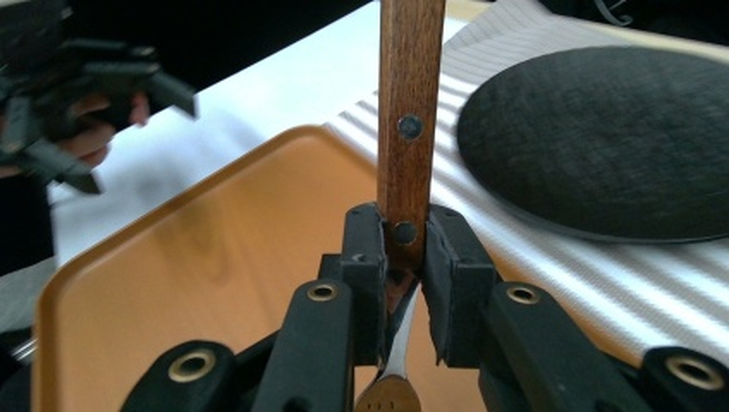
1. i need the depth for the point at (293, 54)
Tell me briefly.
51.5 cm.
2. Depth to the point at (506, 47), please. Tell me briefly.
Its depth is about 39.5 cm.
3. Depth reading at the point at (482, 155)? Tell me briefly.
Its depth is about 27.2 cm.
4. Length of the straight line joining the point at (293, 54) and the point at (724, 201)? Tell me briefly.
Straight line: 47.7 cm.
